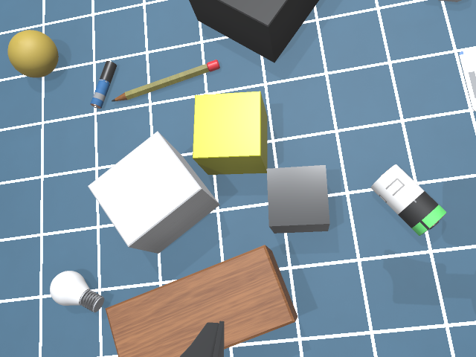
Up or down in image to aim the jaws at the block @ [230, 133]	up
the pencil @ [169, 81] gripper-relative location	left by 0.11 meters, up by 0.10 meters and forward by 0.30 meters
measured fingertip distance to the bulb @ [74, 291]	0.30 meters
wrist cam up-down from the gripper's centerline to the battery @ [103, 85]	up by 0.10 meters
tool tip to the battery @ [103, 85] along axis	0.30 meters
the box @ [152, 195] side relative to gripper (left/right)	left
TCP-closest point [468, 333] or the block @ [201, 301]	the block @ [201, 301]
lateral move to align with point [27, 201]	left by 0.24 meters
